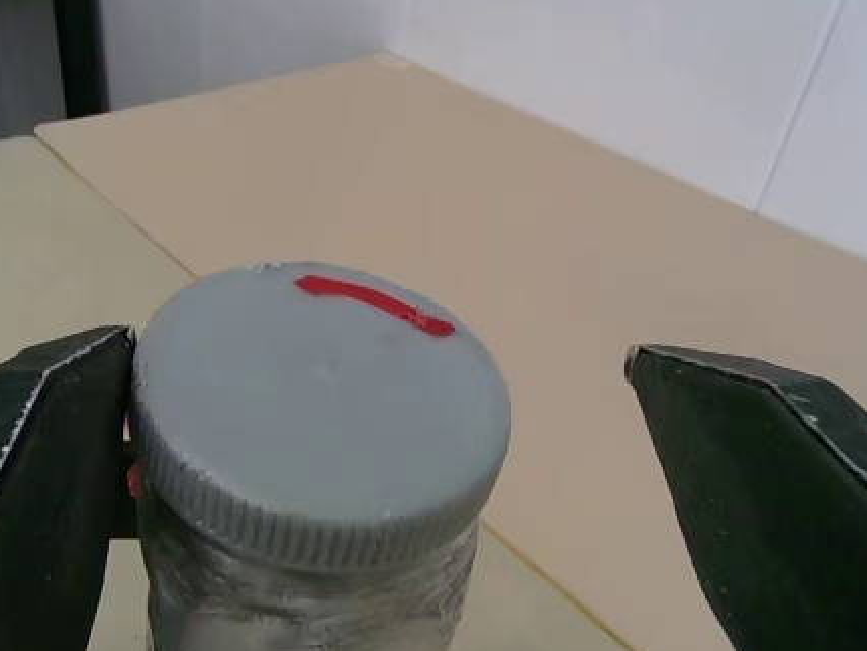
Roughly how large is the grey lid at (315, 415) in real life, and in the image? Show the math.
Physical size ≈ 4.0 cm
Edges: (138, 415), (508, 415)
Size in pixels = 508 - 138 = 370 px
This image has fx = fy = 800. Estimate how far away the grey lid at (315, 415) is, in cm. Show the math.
Depth = focal length × physical size / size in pixels = 800 × 4.0 / 370 = 8.6 cm
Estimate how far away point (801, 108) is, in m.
0.577
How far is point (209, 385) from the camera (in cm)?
8.6
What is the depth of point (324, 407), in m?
0.086
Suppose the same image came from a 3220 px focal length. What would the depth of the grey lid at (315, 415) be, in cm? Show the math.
Depth = focal length × physical size / size in pixels = 3220 × 4.0 / 370 = 34.8 cm
